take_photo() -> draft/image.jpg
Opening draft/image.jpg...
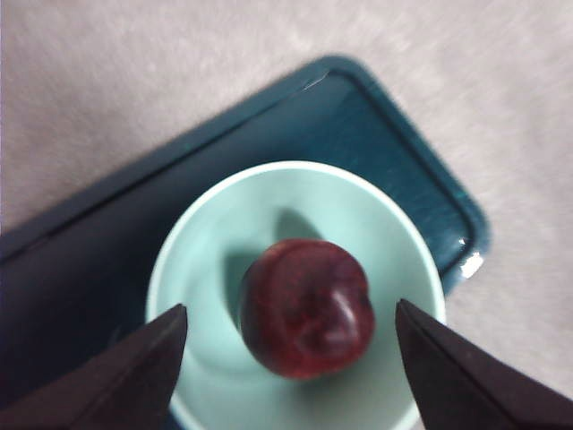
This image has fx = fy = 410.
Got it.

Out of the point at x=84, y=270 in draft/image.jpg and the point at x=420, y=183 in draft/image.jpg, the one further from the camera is the point at x=420, y=183 in draft/image.jpg.
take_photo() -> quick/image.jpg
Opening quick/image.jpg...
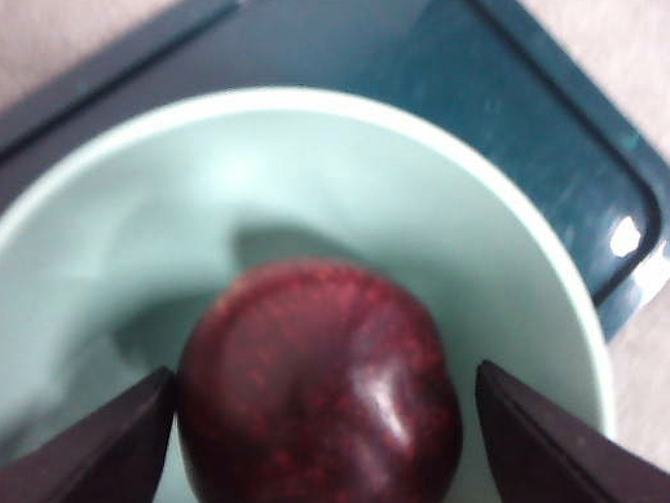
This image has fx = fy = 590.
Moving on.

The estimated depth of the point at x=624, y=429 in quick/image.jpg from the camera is 181 mm.
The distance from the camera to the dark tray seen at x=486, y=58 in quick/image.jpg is 196 mm.
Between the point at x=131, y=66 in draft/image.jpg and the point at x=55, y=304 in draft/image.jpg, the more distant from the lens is the point at x=131, y=66 in draft/image.jpg.
